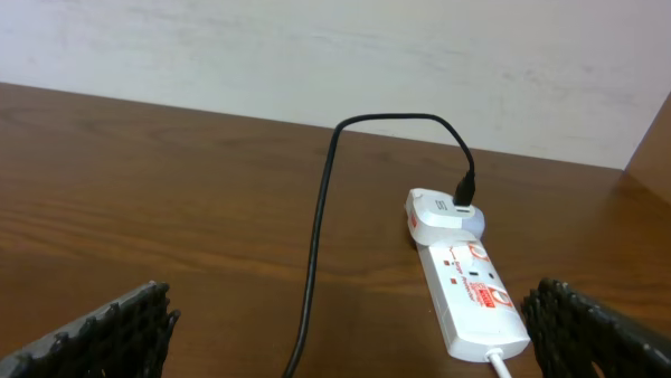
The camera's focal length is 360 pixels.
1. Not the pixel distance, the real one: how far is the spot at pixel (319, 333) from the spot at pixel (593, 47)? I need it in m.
0.589
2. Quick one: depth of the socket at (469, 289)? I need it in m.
0.310
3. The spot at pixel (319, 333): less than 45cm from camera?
yes
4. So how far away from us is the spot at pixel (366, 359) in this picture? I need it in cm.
26.2
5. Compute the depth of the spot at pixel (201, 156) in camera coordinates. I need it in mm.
474
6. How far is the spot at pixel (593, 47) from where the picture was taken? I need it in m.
0.544
